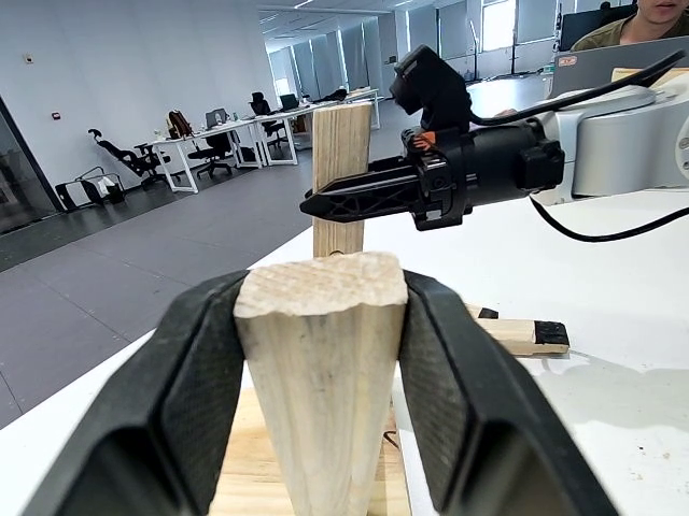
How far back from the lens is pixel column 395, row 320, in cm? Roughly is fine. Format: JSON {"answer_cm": 8}
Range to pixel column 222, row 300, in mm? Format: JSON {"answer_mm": 75}
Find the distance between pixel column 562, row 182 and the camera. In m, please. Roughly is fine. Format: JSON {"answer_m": 0.21}
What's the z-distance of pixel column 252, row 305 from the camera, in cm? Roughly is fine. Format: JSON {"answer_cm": 8}
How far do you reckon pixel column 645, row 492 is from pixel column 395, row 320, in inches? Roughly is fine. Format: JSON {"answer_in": 10}
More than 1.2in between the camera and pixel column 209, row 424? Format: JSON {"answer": true}
